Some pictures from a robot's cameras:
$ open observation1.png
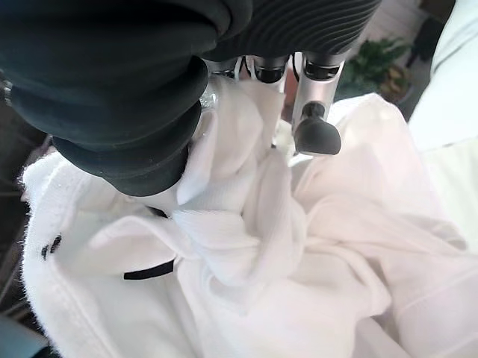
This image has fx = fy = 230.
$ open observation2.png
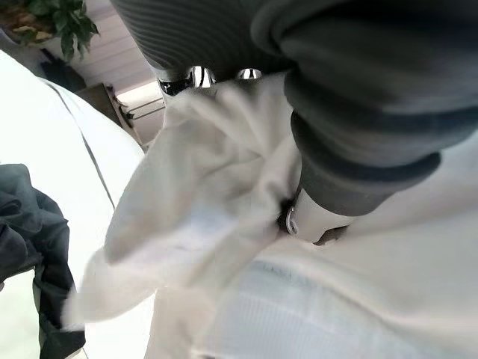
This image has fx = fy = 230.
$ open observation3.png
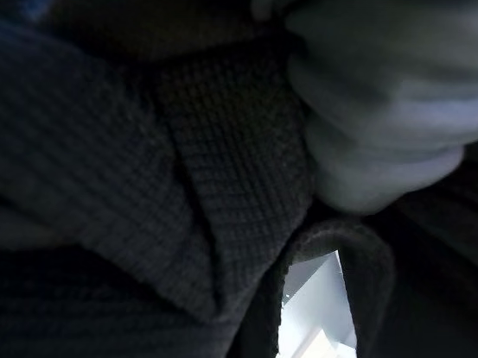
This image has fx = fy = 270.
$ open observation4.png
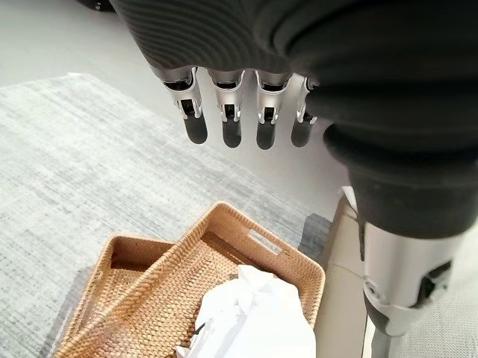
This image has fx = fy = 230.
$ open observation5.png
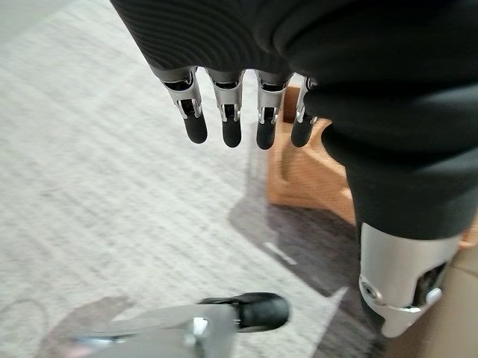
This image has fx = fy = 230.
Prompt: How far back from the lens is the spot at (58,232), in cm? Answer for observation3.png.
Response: It's roughly 4.4 centimeters from the lens.

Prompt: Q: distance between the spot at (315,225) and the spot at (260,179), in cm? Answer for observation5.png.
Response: The distance is about 17.6 centimeters.

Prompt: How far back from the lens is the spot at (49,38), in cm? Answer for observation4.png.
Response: I'd say 119.3 centimeters.

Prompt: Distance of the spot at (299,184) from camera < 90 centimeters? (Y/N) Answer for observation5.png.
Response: Y

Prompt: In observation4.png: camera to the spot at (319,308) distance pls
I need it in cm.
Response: Maybe 42.6 centimeters.

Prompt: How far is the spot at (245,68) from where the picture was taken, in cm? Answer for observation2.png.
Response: Its depth is about 7.1 centimeters.

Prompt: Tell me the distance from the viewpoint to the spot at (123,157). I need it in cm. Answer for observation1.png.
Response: The camera is 6.6 centimeters from the spot at (123,157).

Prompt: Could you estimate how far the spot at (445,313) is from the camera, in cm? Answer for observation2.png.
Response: 8.3 centimeters, roughly.

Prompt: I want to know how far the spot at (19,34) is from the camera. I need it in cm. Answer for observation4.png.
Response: I'd estimate 111.9 centimeters.

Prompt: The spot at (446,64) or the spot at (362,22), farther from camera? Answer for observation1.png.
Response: The spot at (446,64), I'd say.

